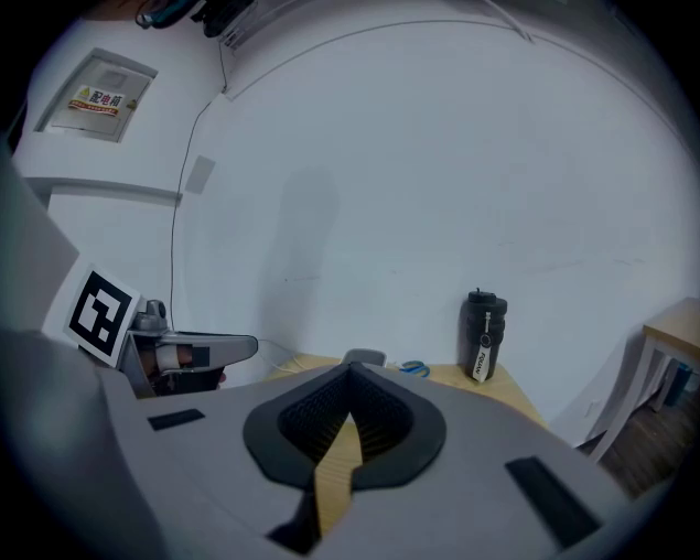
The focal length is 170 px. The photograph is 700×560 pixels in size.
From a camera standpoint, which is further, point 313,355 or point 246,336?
point 313,355

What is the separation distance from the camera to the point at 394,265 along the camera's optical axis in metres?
0.396

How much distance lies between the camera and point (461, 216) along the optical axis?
1.094 ft

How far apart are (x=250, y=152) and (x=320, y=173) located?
1.258ft

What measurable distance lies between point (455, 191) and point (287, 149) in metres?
0.537

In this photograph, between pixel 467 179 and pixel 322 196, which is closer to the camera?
pixel 467 179

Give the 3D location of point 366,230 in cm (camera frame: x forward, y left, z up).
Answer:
(41.0, -4.1, 12.4)

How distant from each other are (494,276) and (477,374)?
0.224 metres

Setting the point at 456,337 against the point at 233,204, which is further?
the point at 233,204

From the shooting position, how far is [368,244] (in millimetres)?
411

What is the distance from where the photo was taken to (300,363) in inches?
17.77

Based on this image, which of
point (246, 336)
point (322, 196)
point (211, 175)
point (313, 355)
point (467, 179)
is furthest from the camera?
point (211, 175)

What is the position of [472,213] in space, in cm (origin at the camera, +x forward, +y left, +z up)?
(32.4, -28.5, 15.7)

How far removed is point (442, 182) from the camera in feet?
1.109

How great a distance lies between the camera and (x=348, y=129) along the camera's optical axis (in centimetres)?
39.4

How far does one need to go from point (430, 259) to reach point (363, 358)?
269 mm

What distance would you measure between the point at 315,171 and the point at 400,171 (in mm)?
244

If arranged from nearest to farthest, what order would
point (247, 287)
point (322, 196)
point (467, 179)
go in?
point (467, 179)
point (322, 196)
point (247, 287)

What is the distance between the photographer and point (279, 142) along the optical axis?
1.555 feet

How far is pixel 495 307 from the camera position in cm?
25.7

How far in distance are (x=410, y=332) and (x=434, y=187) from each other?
0.360m

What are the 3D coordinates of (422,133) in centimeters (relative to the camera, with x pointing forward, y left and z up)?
(33.5, -18.9, 38.4)

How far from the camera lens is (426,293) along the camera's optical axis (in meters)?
0.377
